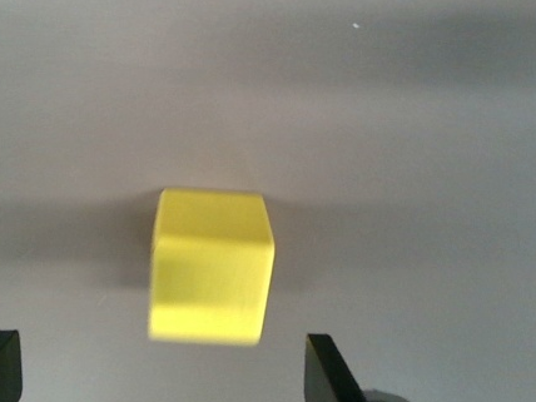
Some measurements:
Is the width of the yellow block at pixel (212,239) above 3 centimetres? (Y/N) Y
